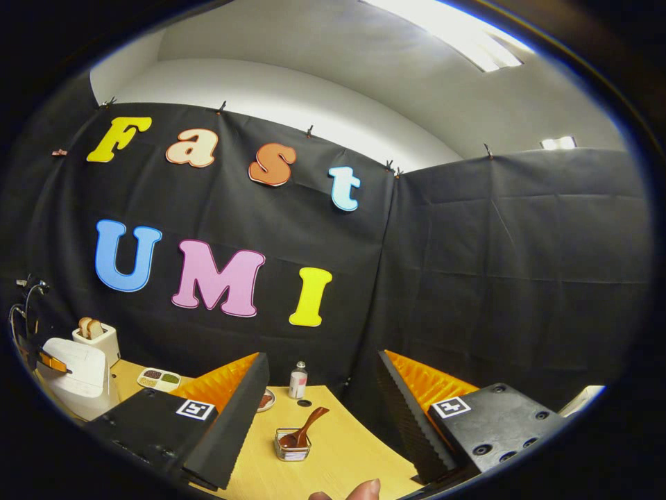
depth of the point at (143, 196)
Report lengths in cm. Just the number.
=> 66.1
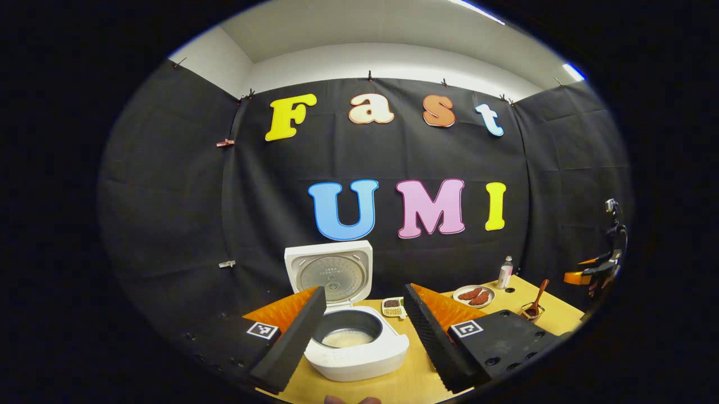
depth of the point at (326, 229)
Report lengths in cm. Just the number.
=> 82.7
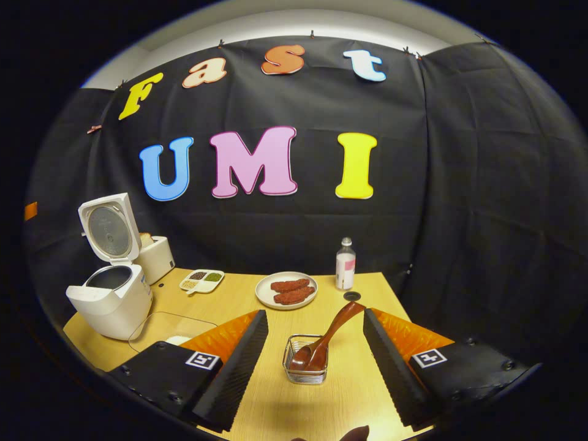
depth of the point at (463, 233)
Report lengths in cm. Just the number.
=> 53.3
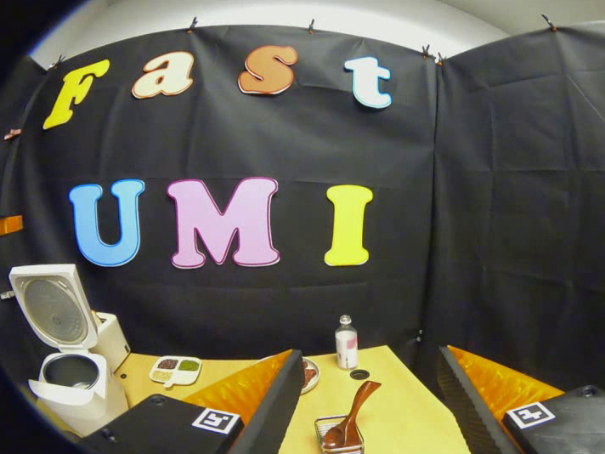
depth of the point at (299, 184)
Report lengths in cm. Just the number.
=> 88.5
